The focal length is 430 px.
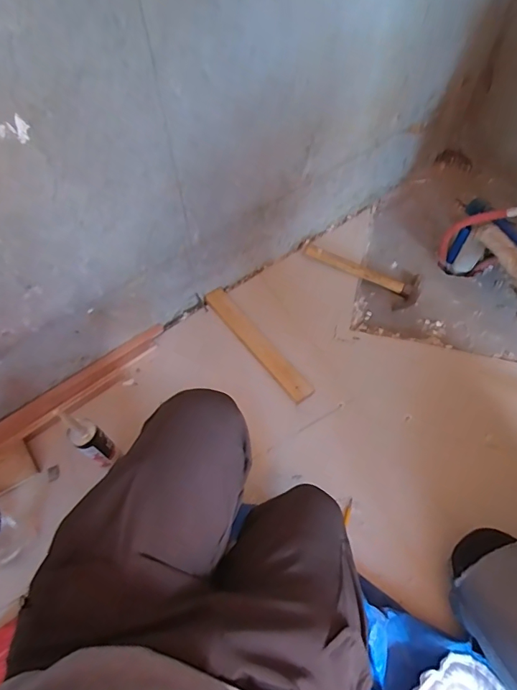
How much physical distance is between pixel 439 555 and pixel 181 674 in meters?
0.588

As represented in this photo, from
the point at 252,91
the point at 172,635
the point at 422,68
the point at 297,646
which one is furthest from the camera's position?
the point at 422,68

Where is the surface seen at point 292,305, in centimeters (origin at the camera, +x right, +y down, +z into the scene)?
(8.3, -9.6, 106.1)

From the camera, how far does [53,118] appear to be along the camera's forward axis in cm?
60.0

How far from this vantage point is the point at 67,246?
75.2 cm

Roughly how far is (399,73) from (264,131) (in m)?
0.370

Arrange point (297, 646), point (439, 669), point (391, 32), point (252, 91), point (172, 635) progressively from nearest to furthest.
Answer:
point (172, 635), point (297, 646), point (439, 669), point (252, 91), point (391, 32)

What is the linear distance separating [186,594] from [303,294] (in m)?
0.755

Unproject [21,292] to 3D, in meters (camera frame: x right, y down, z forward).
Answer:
(-0.417, -0.091, 0.762)

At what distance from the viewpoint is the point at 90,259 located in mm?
795

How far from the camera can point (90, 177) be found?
694mm

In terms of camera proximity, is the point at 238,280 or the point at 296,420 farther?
the point at 238,280

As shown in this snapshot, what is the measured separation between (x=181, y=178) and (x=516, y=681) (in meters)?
0.915

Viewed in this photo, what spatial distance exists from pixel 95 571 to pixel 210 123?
0.688m

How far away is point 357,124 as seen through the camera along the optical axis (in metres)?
1.002

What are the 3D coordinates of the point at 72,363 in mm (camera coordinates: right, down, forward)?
(-401, 39, 934)

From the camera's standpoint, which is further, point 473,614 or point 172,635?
point 473,614

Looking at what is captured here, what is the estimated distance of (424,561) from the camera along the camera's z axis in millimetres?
790

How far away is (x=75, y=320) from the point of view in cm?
86.8

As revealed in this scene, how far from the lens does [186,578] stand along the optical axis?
0.467 metres

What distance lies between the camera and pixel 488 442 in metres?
0.877

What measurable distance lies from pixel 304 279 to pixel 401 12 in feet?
1.856

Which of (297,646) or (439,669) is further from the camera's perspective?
(439,669)
